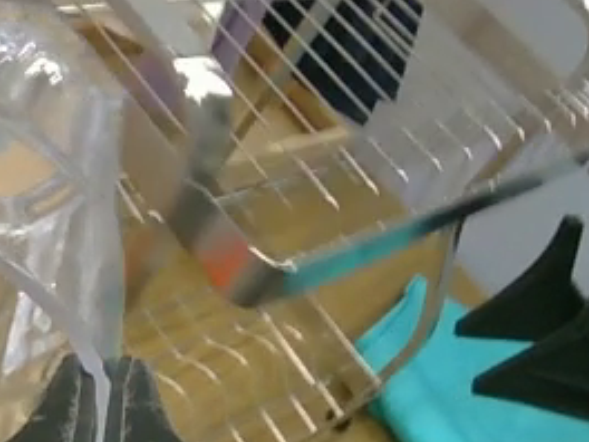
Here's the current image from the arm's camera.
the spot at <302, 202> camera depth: 1.030 meters
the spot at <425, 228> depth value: 0.447 meters
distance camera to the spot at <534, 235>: 1.088 meters
